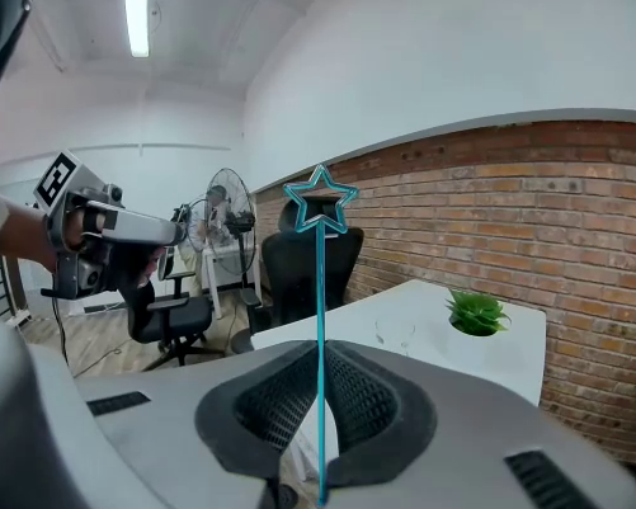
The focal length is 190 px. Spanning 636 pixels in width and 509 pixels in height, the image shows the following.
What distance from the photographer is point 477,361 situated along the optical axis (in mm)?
315

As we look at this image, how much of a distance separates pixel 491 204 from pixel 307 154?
118.3 cm

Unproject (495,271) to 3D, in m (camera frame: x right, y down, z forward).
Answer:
(0.711, 0.070, 0.605)

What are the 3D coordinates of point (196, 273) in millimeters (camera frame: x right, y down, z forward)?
(-1490, 238, 2128)

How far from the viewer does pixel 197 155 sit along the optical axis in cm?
229.9

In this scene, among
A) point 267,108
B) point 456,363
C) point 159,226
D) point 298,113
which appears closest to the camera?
point 159,226

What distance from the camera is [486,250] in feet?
2.06

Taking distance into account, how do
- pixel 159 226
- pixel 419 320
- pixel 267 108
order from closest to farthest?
pixel 159 226, pixel 419 320, pixel 267 108

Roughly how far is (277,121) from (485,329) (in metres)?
2.13

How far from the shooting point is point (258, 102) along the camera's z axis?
2017 millimetres

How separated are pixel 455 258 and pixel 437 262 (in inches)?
3.40

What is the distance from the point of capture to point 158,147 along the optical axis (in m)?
1.97

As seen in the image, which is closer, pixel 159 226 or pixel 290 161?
pixel 159 226

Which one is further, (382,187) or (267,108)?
(267,108)

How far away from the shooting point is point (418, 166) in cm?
82.2

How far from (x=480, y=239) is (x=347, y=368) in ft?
2.83

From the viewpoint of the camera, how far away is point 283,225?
80.3 cm

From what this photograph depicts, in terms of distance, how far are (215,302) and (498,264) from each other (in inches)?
93.23

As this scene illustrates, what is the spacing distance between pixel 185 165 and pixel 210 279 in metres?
1.69

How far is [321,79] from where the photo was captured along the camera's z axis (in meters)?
1.07

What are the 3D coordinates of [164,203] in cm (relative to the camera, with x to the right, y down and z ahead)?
(-208.9, -68.0, 216.7)

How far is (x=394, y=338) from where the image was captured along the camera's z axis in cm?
34.9

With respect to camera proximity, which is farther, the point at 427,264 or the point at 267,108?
the point at 267,108
